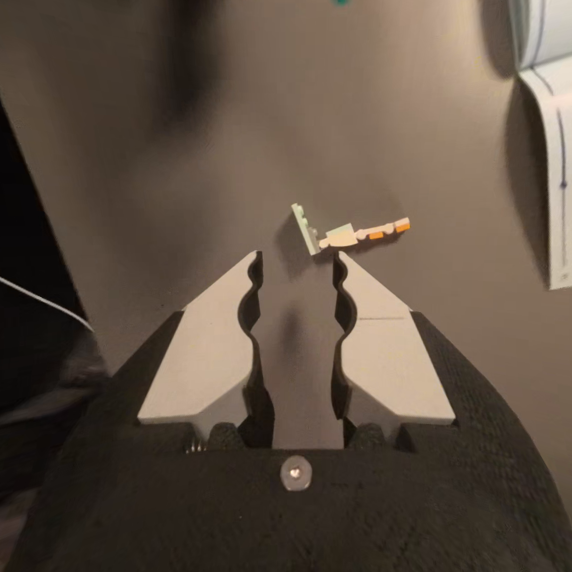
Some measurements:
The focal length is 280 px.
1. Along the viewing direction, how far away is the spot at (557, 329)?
About 0.160 m
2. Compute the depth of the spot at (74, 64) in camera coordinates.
About 0.197 m
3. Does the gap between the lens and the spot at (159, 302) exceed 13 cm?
Yes
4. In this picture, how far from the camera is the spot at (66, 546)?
About 0.045 m
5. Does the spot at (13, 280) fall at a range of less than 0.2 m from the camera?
No
